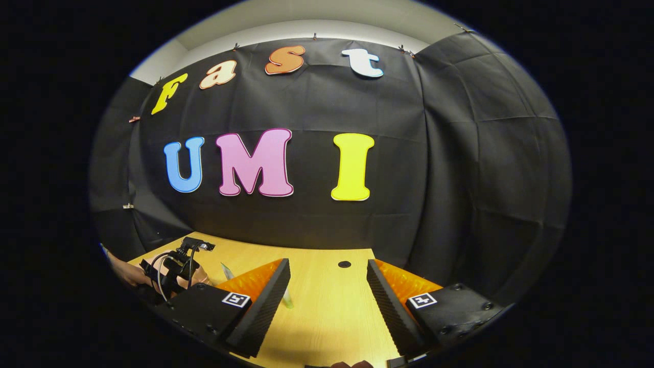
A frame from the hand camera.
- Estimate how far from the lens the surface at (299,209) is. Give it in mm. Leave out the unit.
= 681
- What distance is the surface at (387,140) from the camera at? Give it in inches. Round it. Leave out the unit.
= 25
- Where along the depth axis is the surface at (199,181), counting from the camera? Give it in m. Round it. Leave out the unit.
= 0.64
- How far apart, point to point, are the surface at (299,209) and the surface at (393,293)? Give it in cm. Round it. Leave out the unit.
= 63
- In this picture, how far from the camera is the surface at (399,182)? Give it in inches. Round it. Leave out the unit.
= 26
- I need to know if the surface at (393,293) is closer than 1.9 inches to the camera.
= no
